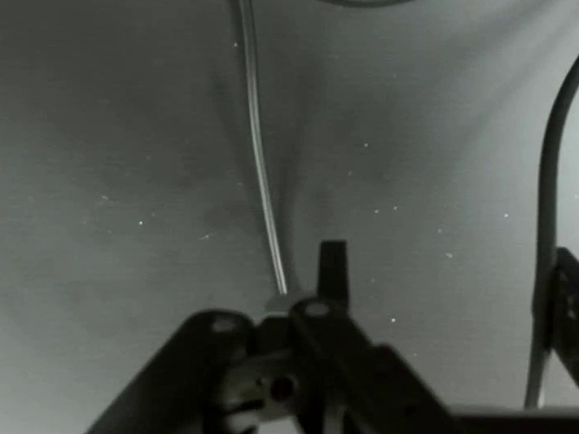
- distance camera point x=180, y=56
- 9.6 inches.
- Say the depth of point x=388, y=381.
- 3.7 inches.
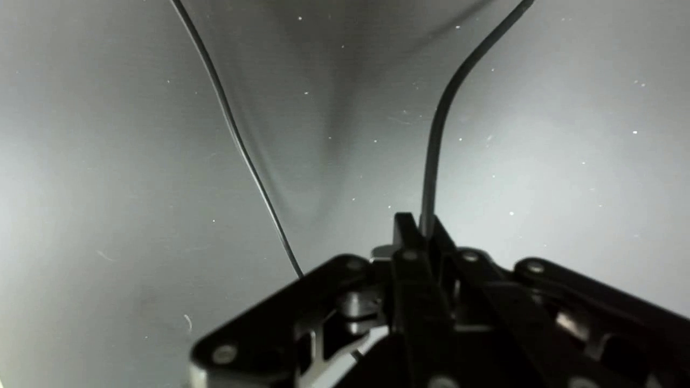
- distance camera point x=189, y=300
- 15.0 inches.
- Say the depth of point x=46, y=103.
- 11.8 inches.
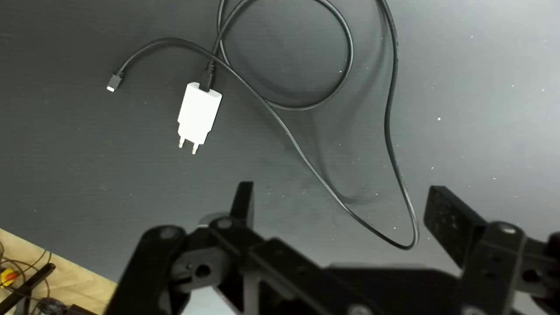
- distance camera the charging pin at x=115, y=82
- 15.4 inches.
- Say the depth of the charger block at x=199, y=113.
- 15.2 inches.
